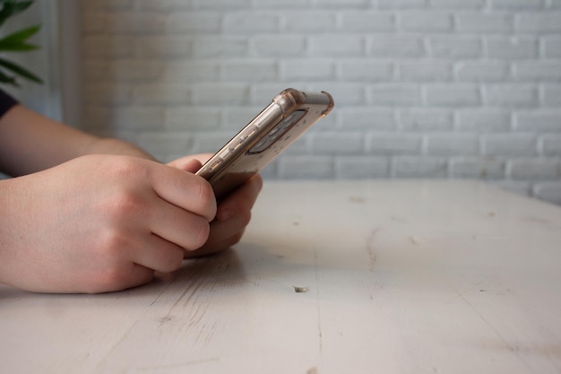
Input: Tell me how far into the scene the smartphone at (264, 138) sits, measured from the camera. Roughly is fine.
Output: 58 cm.
